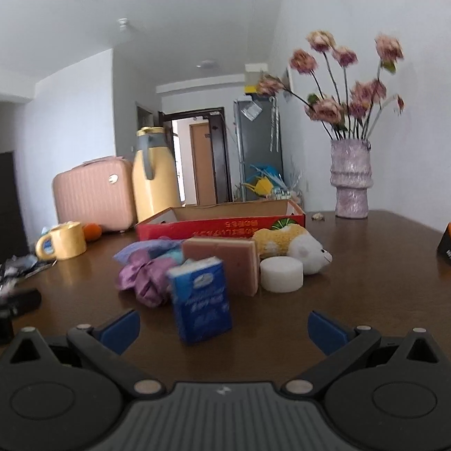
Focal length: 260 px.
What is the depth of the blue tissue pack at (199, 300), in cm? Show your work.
True span ~ 5.4 cm
Endpoints: (173, 305), (227, 296)
Apparent span = sqrt((227 - 173)**2 + (305 - 296)**2) = 55 px
Distance = focal length * true span / apparent span = 260 * 5.4 / 55 = 25.5 cm
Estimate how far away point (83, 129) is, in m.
2.63
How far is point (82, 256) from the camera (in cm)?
59.0
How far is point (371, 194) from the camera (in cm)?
95.0
